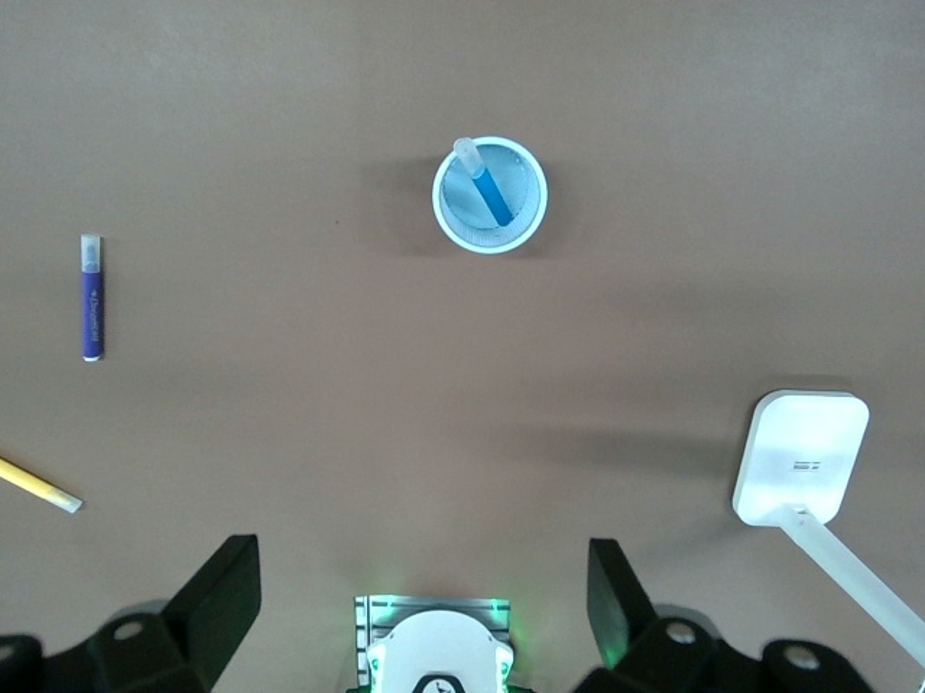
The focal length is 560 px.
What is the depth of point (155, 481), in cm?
63.8
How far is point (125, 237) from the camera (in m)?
0.542
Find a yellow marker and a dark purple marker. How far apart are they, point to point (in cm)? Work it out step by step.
Yellow marker: at (39, 487), depth ≈ 63.1 cm
Dark purple marker: at (91, 299), depth ≈ 55.4 cm
Gap in the image plane ≈ 23.5 cm
Depth gap = 63.1 - 55.4 = 7.7 cm
Total distance = sqrt(gap in the image plane^2 + depth gap^2) = sqrt(23.5^2 + 7.7^2) = 24.7 cm
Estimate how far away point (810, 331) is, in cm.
57.9
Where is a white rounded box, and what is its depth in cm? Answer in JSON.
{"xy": [798, 456], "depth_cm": 60.7}
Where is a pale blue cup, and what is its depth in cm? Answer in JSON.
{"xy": [466, 214], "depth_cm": 53.2}
